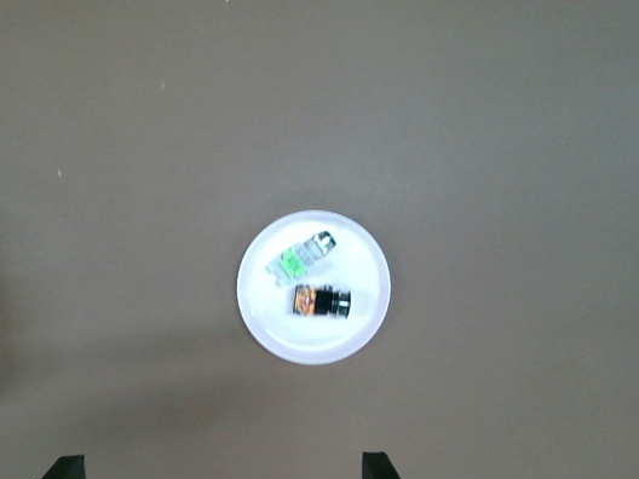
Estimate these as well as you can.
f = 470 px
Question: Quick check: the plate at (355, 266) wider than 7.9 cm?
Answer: Yes

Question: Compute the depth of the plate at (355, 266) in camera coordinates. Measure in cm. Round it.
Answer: 57

